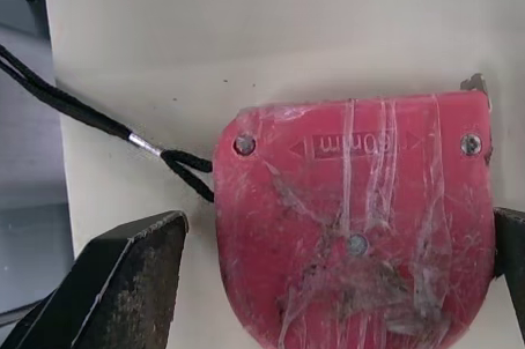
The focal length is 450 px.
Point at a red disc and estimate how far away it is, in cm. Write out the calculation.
Location: (354, 203)
Opposite edges: (219, 247), (492, 228)
Size in the image = sqrt((492 - 219)**2 + (247 - 228)**2) = 274 px
Actual size ~ 5.4 cm
Distance from the camera = focal length * actual size / size in the image = 450 * 5.4 / 274 = 8.9 cm
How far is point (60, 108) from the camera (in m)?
0.101
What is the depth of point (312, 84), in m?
0.104
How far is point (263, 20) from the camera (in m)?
0.104
